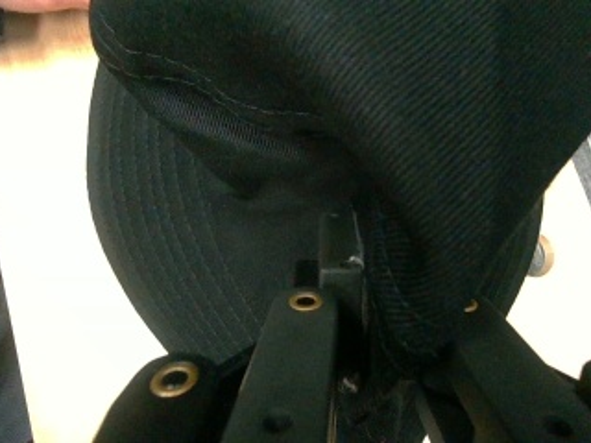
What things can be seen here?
A dark cap, a black gripper with brass-coloured rings, a pale surface, a small round object at the right and part of what looks like a hand at the top left.
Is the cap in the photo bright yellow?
No, it's black or very dark.
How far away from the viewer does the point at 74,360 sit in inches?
Estimated at 15.0 inches.
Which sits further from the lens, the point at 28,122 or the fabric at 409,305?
The more distant is the point at 28,122.
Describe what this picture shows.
A close-up from above of a black gripper at a dark cap with a stitched brim, over a pale surface.
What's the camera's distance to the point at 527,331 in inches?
It's roughly 16.0 inches from the lens.
